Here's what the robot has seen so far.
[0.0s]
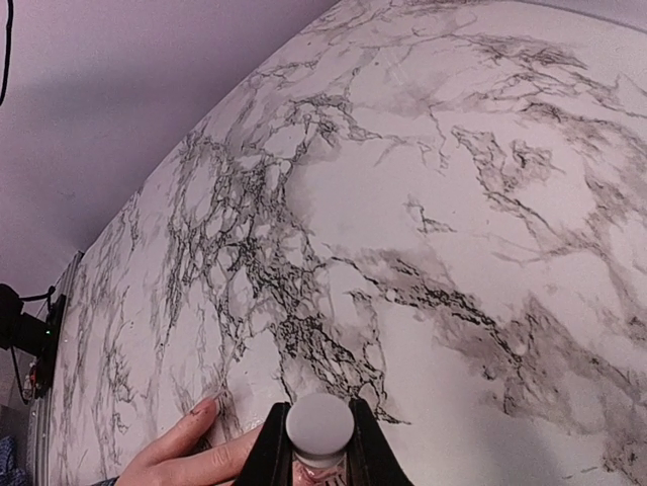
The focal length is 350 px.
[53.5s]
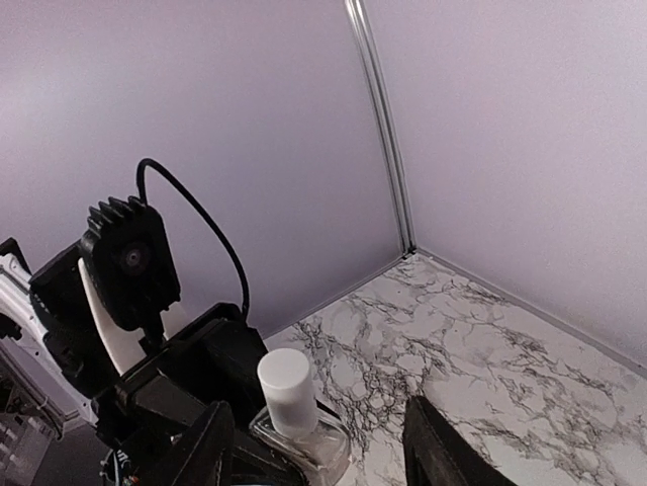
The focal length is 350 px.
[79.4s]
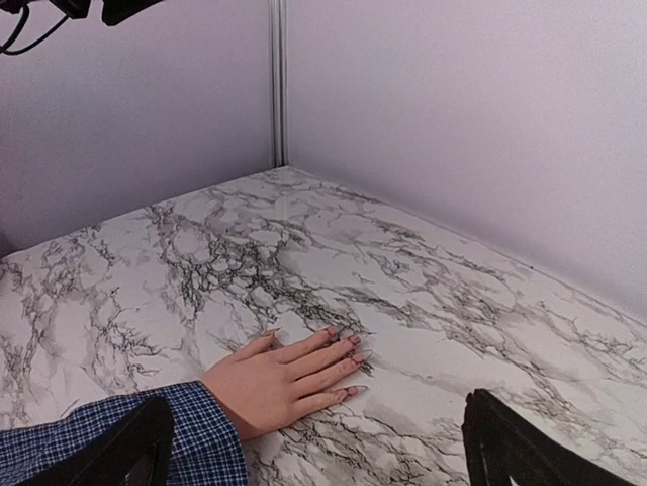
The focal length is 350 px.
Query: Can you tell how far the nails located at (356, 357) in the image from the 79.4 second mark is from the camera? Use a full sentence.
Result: The range from the camera to the nails located at (356, 357) in the image from the 79.4 second mark is 30.7 centimeters.
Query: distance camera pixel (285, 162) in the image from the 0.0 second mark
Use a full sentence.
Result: Measured from the camera, pixel (285, 162) in the image from the 0.0 second mark is 28.2 centimeters away.
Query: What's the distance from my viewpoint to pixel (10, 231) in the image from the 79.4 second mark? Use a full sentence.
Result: The camera sees pixel (10, 231) in the image from the 79.4 second mark at a depth of 50.3 centimeters.
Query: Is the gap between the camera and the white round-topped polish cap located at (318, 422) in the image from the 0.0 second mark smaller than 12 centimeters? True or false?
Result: True
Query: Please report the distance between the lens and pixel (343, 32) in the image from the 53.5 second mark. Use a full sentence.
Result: Seen from the camera, pixel (343, 32) in the image from the 53.5 second mark lies at a depth of 69.6 centimeters.
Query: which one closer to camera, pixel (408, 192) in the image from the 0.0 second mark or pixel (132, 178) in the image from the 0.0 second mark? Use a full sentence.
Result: Of pixel (408, 192) in the image from the 0.0 second mark and pixel (132, 178) in the image from the 0.0 second mark, the one in front from the camera's view is pixel (408, 192) in the image from the 0.0 second mark.
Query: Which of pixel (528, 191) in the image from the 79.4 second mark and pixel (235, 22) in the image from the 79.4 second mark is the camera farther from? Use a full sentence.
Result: Of the pair pixel (528, 191) in the image from the 79.4 second mark and pixel (235, 22) in the image from the 79.4 second mark, the one farther out is pixel (235, 22) in the image from the 79.4 second mark.
